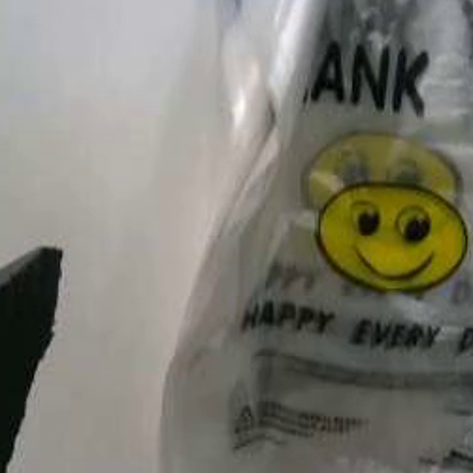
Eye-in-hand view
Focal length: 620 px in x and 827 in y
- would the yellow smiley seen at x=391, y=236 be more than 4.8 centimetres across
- yes
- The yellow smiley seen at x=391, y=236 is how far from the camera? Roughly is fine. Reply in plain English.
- 43 centimetres.
